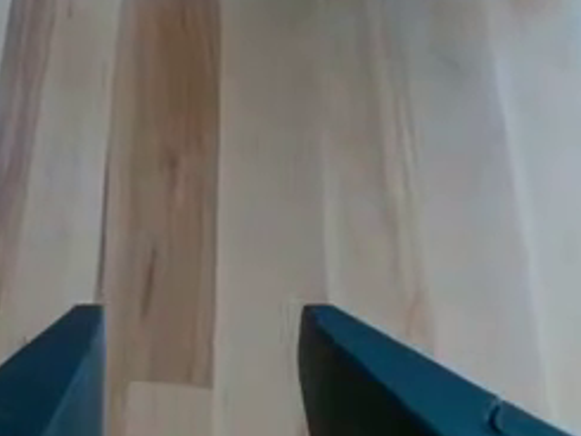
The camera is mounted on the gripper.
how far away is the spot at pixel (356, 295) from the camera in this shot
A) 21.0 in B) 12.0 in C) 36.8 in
B
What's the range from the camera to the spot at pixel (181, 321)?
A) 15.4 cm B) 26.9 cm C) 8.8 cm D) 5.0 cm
B
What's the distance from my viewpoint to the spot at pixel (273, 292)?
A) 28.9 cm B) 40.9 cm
A
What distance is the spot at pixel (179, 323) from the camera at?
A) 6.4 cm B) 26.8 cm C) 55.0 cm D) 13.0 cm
B
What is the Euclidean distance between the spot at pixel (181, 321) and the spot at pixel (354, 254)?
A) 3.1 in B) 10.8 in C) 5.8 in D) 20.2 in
A
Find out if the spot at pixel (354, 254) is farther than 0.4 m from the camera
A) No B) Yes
A
